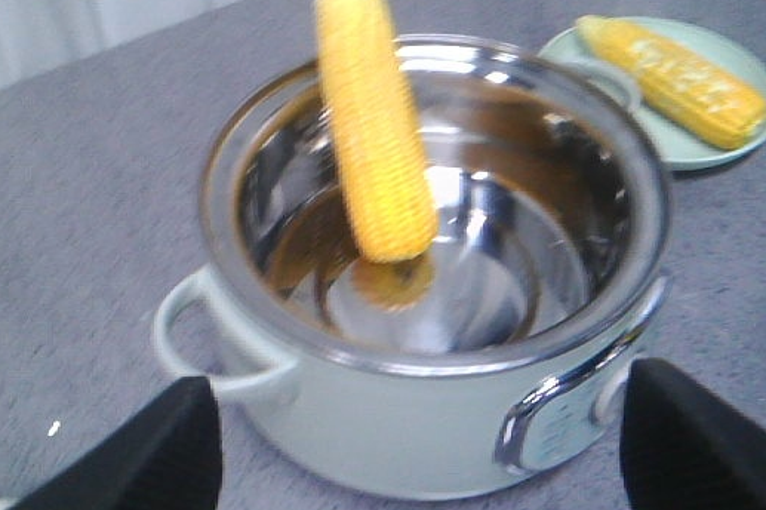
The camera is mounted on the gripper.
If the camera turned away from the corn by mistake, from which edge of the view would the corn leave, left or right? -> Right
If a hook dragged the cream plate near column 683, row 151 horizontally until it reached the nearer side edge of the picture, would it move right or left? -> Right
